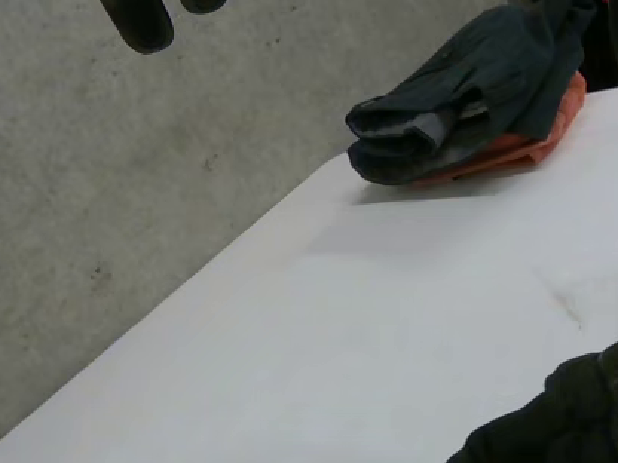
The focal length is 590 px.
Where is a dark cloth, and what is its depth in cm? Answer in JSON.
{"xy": [496, 80], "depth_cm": 53.5}
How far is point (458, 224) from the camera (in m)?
0.550
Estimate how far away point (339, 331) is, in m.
0.468
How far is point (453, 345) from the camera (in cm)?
39.3
